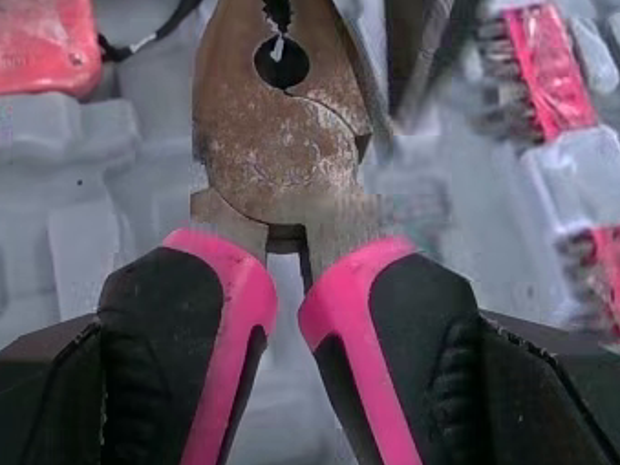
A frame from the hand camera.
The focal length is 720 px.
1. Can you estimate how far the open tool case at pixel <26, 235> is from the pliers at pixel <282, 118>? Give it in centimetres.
12.9 centimeters.
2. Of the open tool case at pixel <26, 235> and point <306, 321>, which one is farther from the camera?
The open tool case at pixel <26, 235>.
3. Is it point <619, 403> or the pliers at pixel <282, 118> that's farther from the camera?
The pliers at pixel <282, 118>.
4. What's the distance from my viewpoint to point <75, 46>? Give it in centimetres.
21.8 centimeters.
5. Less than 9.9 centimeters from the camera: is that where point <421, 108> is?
No.
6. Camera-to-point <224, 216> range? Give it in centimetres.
10.0 centimeters.
